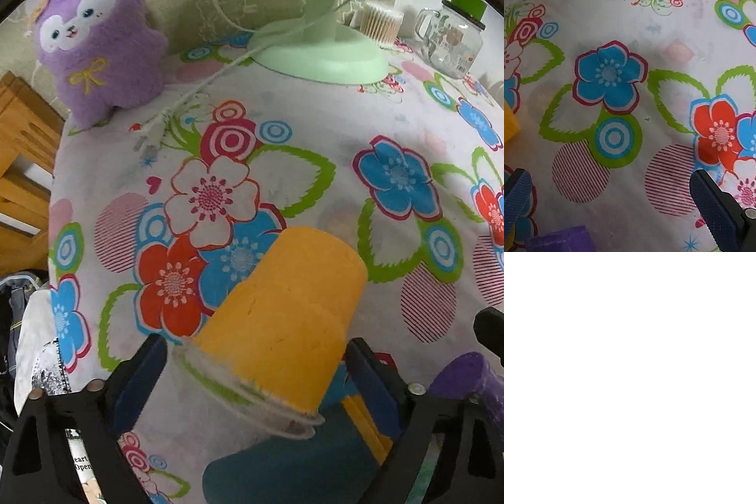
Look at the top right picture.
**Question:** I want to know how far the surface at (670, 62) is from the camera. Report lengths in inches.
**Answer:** Roughly 7.9 in.

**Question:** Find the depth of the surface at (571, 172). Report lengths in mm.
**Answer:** The surface at (571, 172) sits about 176 mm away.

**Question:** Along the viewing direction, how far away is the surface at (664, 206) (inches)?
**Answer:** Roughly 6.5 in from the viewpoint.

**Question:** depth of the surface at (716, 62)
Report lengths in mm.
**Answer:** 199 mm or so.

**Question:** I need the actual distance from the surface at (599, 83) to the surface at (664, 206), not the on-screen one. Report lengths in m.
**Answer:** They're about 0.134 m apart.

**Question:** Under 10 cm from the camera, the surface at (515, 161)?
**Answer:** No.

